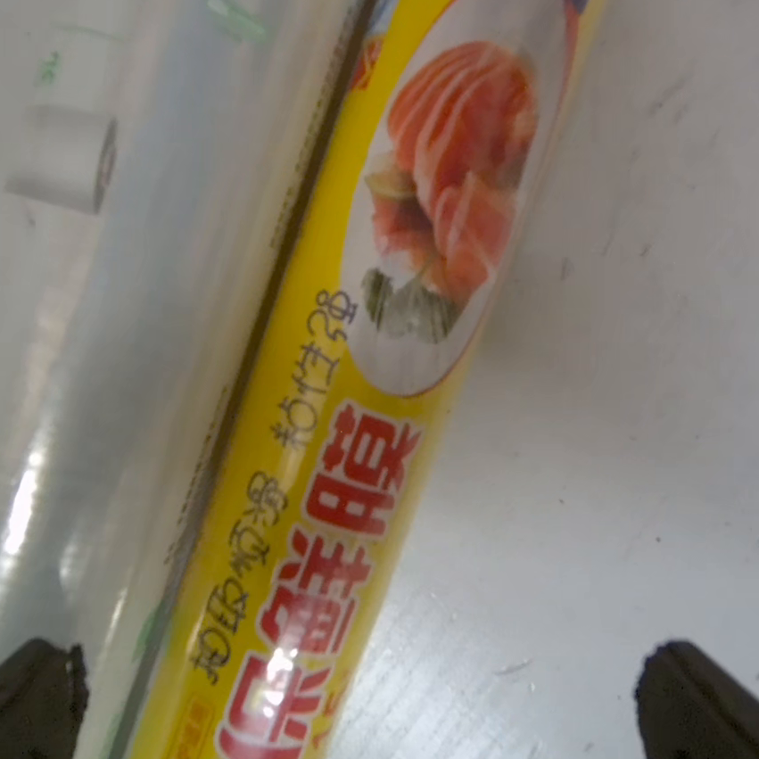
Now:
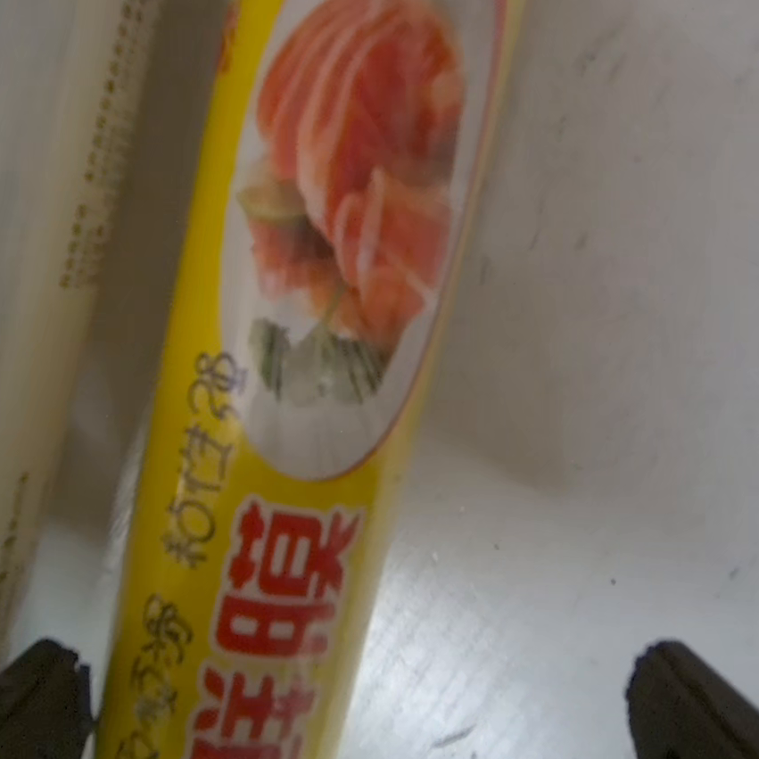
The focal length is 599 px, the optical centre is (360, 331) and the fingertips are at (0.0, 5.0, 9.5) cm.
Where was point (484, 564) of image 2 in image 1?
[547, 515]
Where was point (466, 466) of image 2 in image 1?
[530, 428]
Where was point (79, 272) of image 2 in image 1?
[279, 238]
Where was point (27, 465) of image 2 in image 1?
[227, 379]
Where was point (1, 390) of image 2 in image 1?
[224, 315]
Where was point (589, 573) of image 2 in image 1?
[637, 531]
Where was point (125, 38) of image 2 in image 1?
[331, 70]
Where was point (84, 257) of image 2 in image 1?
[283, 227]
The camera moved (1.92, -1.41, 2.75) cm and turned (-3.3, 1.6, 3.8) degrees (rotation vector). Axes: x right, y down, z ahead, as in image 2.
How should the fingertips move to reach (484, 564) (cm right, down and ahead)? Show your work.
Same point in image 1: (547, 515)
Lens distortion: small
With the camera's turn undone = (547, 515) rotated by (3.3, -1.6, -3.8) degrees = (536, 465)
Shift in y = 465 - 564 = -99 px
Pixels from centre = 465 - 331 = 134 px
Depth = (focal length * move down - pixels from centre * move ahead) / shift = (599 * (-1.41) - 134 * 2.75) / (-99) = (-844.59 - 368.5) / (-99) = -1213.09 / (-99) = 12.3 cm
Right of the camera ≈ 2.5 cm
Down from the camera ≈ 4.4 cm
From the fingertips = (right, down, depth) - fingertips = (2.5, 4.4, 12.3) - (0.0, 5.0, 9.5) = (2.5, -0.6, 2.8) cm
Between the fingers? no
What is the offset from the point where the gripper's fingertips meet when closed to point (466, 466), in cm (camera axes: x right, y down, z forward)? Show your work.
Same point in image 1: (530, 428)
Lens distortion: small
With the camera's turn undone = (530, 428) rotated by (3.3, -1.6, -3.8) degrees = (516, 382)
Shift in y = 382 - 466 = -84 px
Pixels from centre = 382 - 331 = 51 px
Depth = (focal length * move down - pixels from centre * move ahead) / shift = (599 * (-1.41) - 51 * 2.75) / (-84) = (-844.59 - 140.25) / (-84) = -984.84 / (-84) = 11.7 cm
Right of the camera = (x - centre x) * depth / focal length = (466 - 360) * 11.7 / 599 = 2.1 cm
Down from the camera = (y - centre y) * depth / focal length = (466 - 331) * 11.7 / 599 = 2.6 cm
From the fingertips = (right, down, depth) - fingertips = (2.1, 2.6, 11.7) - (0.0, 5.0, 9.5) = (2.1, -2.4, 2.2) cm
Between the fingers? no
